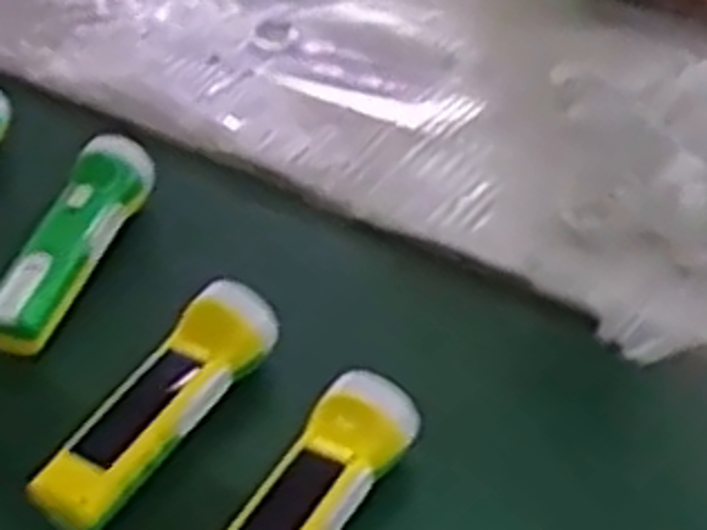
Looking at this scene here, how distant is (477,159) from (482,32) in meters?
0.211

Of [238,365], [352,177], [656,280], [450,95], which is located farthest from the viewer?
[450,95]

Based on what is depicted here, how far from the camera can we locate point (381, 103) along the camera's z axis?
1039mm

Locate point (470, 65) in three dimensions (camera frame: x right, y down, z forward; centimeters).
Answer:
(9.4, -15.9, 110.8)

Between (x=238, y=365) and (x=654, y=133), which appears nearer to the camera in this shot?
(x=238, y=365)

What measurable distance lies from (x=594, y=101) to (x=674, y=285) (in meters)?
0.200

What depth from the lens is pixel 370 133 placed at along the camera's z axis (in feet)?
3.278

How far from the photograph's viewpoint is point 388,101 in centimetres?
104.3

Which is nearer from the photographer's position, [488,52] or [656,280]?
[656,280]

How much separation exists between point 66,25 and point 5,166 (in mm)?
222

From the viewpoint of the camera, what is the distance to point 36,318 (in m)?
0.828

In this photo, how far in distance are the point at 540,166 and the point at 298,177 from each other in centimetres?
17.0

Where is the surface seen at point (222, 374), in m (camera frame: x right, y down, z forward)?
(-0.074, 0.062, 0.772)

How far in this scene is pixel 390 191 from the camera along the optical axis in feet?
3.125

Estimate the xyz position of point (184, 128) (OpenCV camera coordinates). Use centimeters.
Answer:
(-12.4, -10.0, 100.8)

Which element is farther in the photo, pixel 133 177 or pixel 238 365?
pixel 133 177

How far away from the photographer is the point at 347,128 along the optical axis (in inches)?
39.54

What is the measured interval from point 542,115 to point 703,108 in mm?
115

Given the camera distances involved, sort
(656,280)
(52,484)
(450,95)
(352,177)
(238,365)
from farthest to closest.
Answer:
(450,95), (352,177), (656,280), (238,365), (52,484)

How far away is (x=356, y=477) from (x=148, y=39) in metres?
0.528

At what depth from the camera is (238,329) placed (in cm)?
81.3

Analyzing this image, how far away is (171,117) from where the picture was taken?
1020mm

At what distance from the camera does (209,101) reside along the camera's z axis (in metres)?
1.039
